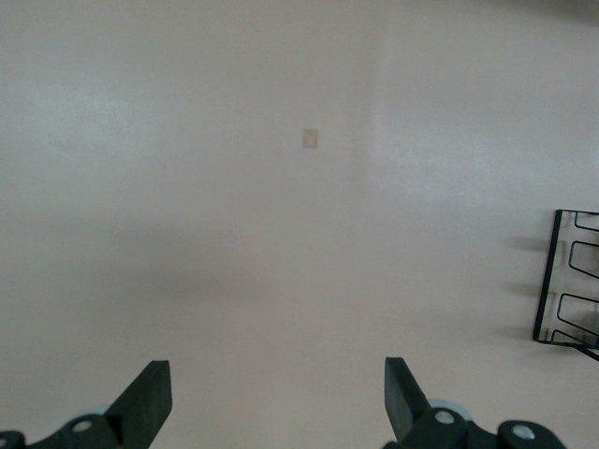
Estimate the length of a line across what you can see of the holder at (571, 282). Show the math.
Physical size ≈ 23.0 cm
Edges: (565, 210), (565, 345)
Size in the image = 345 - 210 = 135 px
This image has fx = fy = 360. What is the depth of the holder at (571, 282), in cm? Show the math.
Depth = focal length · physical size / size in the image = 360 · 23.0 / 135 = 61.3 cm
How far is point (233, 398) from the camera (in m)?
0.62
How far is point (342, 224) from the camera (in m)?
0.59
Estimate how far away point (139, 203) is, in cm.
58.1
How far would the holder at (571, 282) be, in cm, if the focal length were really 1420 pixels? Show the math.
Depth = focal length · physical size / size in the image = 1420 · 23.0 / 135 = 241.9 cm
